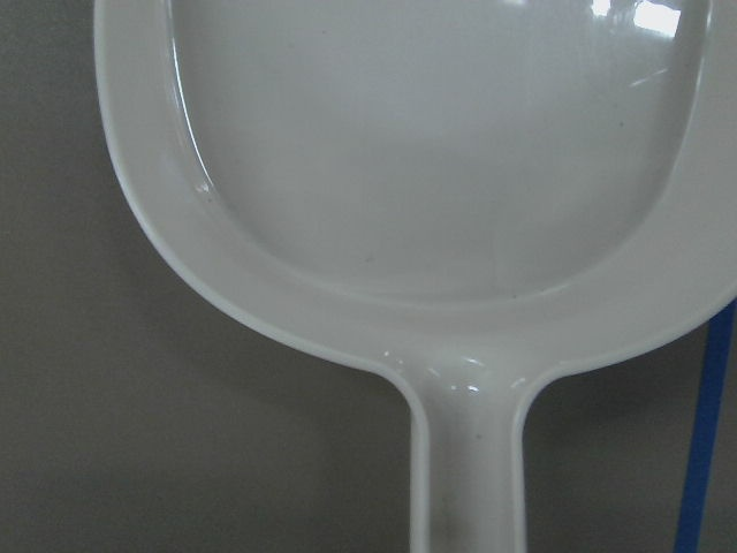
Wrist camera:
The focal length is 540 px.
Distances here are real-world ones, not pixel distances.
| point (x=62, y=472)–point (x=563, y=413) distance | 20.5 cm |
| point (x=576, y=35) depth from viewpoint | 20.3 cm |
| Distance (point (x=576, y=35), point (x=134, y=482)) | 24.6 cm |
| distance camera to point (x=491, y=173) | 20.5 cm |
